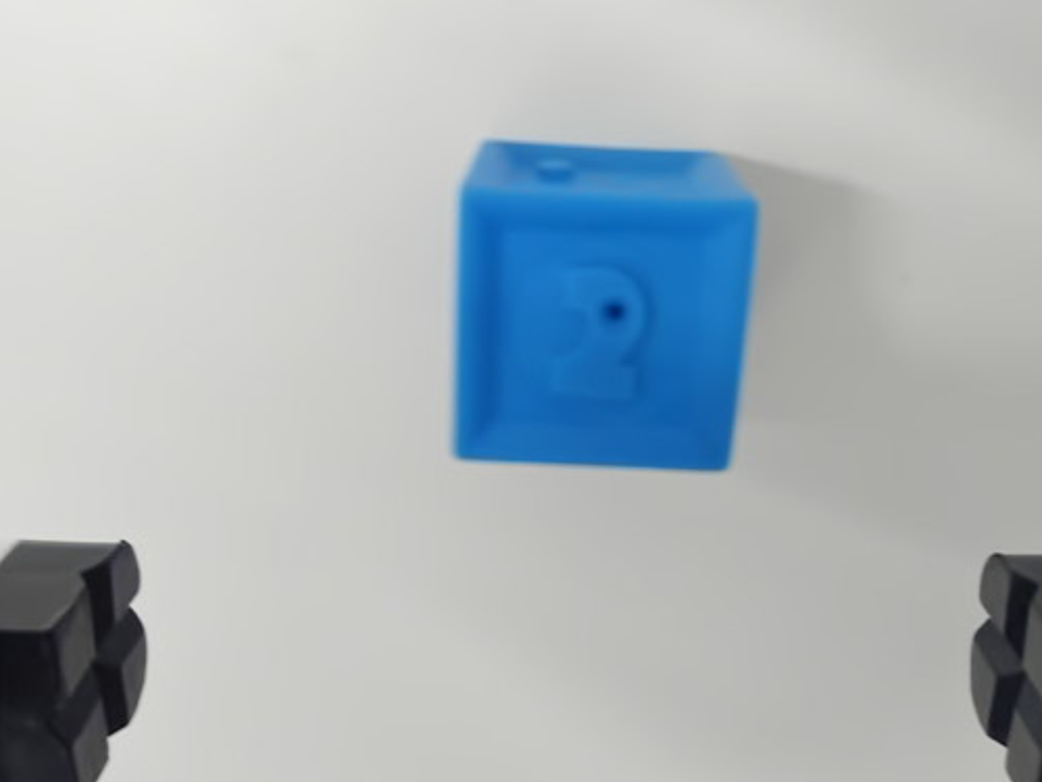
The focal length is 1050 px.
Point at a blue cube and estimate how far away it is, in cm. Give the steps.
Location: (603, 259)
Edges: (460, 298), (747, 314)
Size in the image = sqrt((747 - 460)^2 + (314 - 298)^2) = 287 px
Real size ≈ 5.3 cm
Depth = focal length * real size / size in the image = 1050 * 5.3 / 287 = 19.4 cm
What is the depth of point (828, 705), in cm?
28.0
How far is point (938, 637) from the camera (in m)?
0.274
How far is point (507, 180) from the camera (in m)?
0.199
